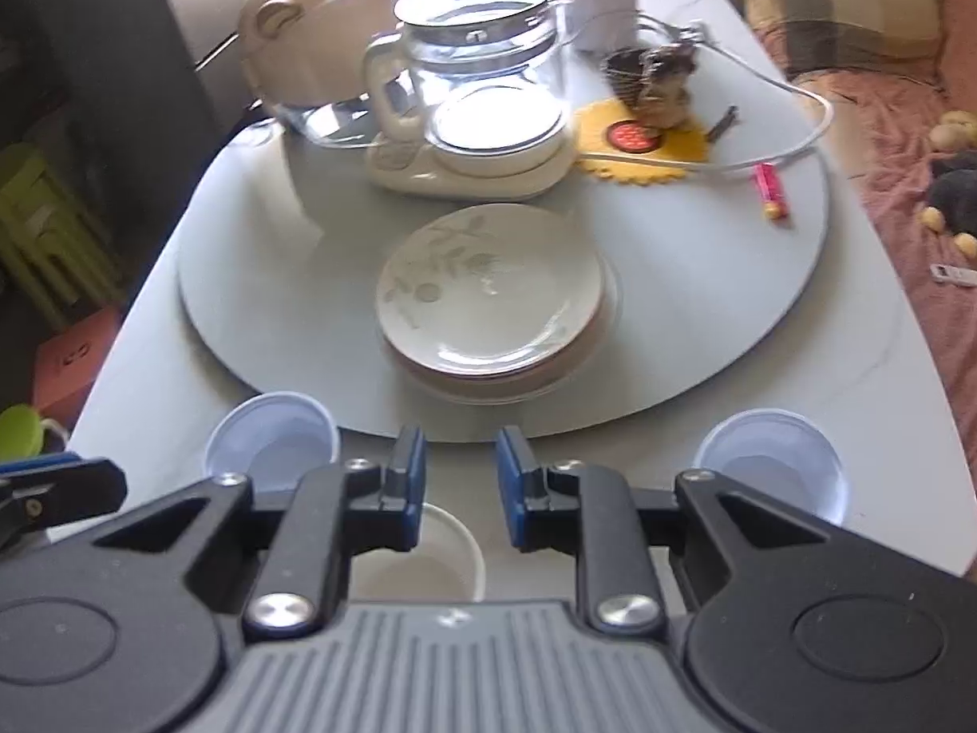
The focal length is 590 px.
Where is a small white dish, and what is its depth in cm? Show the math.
Pixel: (488, 289)
Endpoints: (381, 327), (597, 255)
Size in pixels = sqrt((597 - 381)^2 + (327 - 255)^2) = 228 px
Physical size: about 18.2 cm
Distance from the camera = focal length * physical size / size in pixels = 590 * 18.2 / 228 = 47.1 cm
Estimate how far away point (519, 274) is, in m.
0.508
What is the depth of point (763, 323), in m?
0.460
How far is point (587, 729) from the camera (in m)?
0.039
